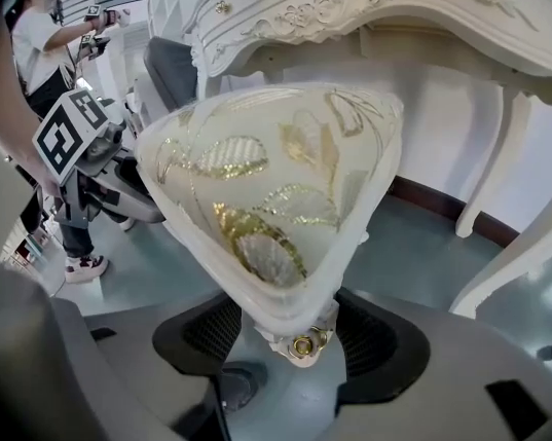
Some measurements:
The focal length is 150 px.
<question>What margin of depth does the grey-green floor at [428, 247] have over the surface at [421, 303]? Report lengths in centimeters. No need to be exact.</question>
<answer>about 10 centimetres</answer>
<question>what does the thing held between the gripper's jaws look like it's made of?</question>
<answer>frosted glass or plastic, it seems</answer>
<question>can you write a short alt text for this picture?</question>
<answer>a gripper holds a pale, rounded-triangular object with gold leaf patterns near an ornate white piece of furniture.</answer>
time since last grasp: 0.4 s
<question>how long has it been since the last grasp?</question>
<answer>0.4 s</answer>
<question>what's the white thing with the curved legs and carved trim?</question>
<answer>an ornate table</answer>
